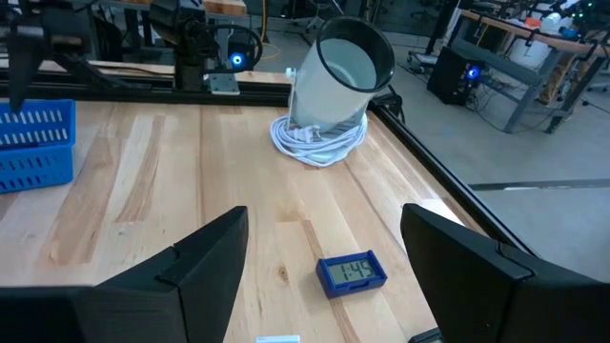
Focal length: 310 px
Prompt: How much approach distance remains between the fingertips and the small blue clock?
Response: around 15.1 centimeters

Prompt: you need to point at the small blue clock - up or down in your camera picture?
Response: down

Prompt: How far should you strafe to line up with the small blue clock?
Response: right: 3.5 centimeters

